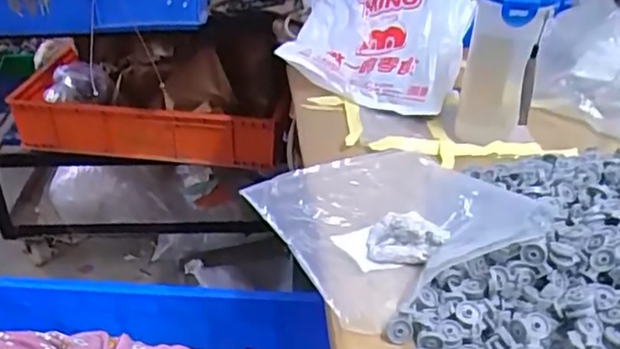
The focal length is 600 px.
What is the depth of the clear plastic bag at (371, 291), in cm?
56.0
